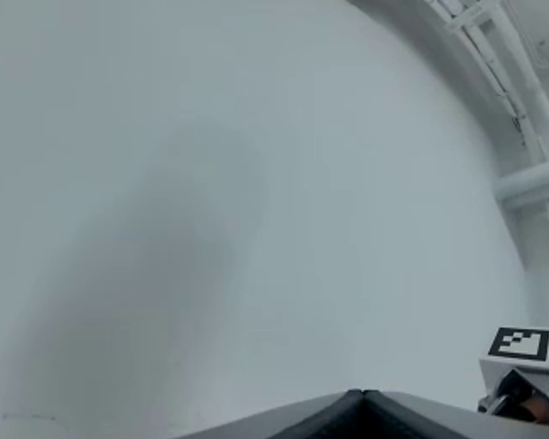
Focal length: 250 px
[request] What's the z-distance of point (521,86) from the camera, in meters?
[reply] ~1.246 meters
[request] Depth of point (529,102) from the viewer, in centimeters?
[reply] ~120.8 centimeters
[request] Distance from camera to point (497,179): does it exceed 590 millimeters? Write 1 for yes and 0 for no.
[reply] 1
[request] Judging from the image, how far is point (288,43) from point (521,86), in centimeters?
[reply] ~181.1 centimeters
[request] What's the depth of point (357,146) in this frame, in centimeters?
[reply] ~72.5 centimeters
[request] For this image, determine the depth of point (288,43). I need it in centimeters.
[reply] ~76.9 centimeters
